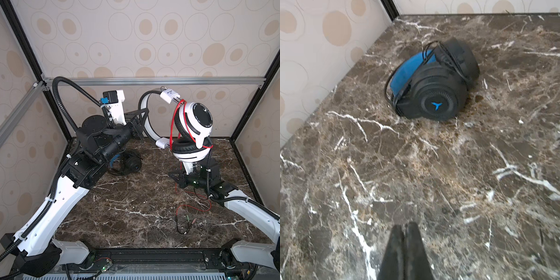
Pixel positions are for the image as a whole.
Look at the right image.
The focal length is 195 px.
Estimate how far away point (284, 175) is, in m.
0.53
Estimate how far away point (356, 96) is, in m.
0.58
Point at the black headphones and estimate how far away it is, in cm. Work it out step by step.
Position in the image: (431, 89)
Edges: (397, 114), (473, 54)
Apparent size = √((473 − 397)² + (114 − 54)²) = 97 px
True size ≈ 17.3 cm
Depth = focal length × true size / apparent size = 195 × 17.3 / 97 = 34.8 cm
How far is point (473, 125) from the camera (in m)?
0.34
